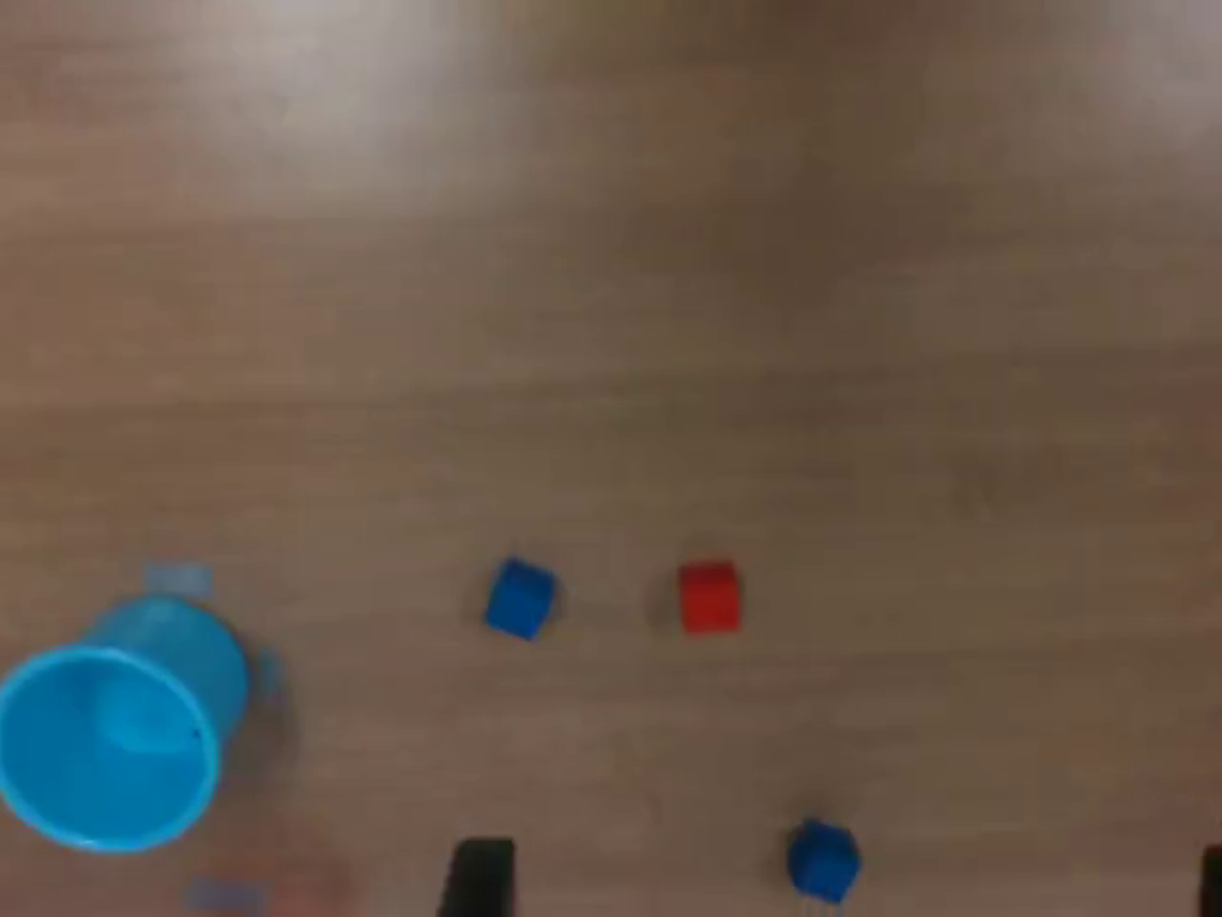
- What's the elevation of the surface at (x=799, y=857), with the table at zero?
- 0.7 inches
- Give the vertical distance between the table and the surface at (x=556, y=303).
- 0.0 inches
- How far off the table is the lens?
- 20.3 inches
